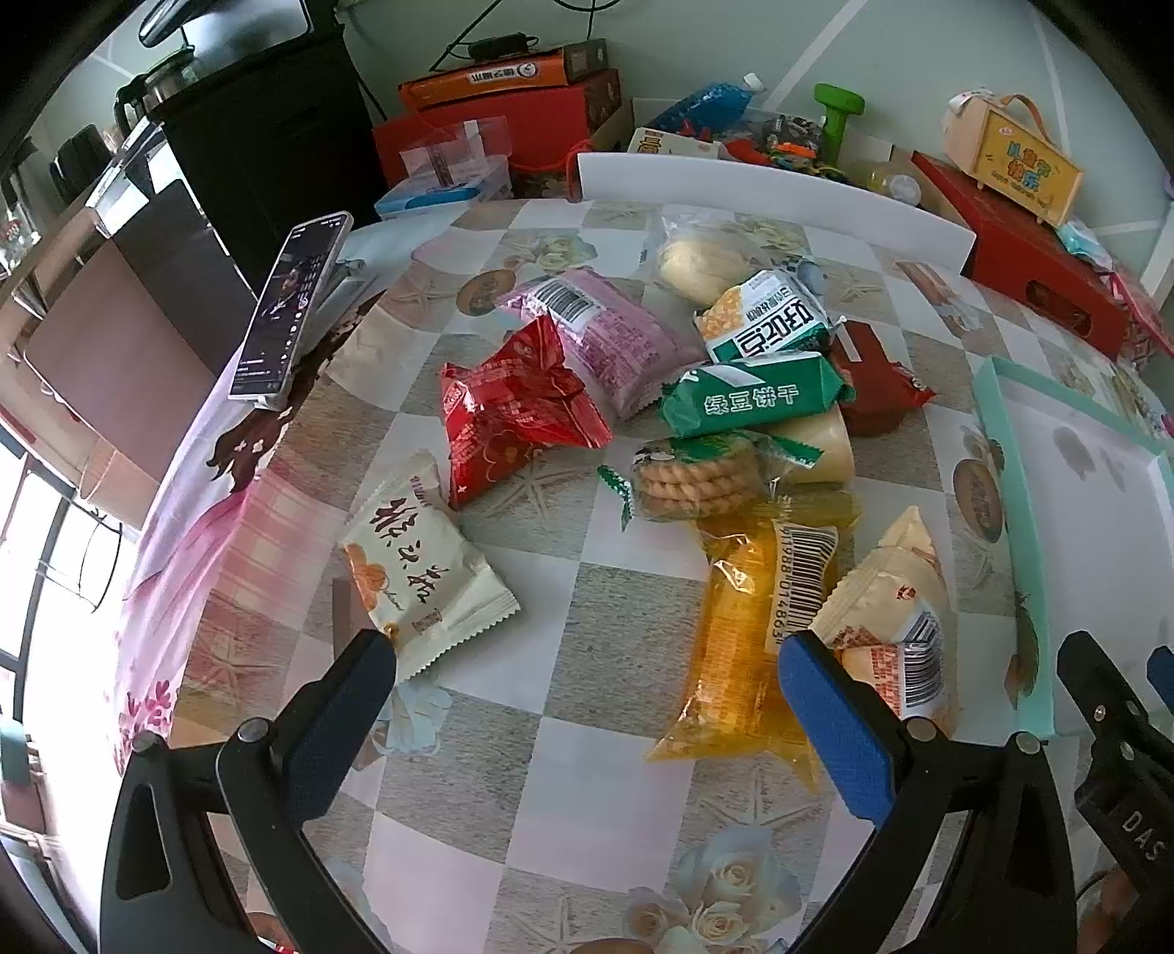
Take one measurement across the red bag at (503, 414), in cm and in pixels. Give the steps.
Physical size ≈ 6.3 cm
Edge pixels: (449, 442), (578, 377)
Size in the image = √((578 - 449)² + (442 - 377)²) = 144 px
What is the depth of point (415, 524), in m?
0.187
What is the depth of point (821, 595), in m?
0.129
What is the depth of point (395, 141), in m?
0.423
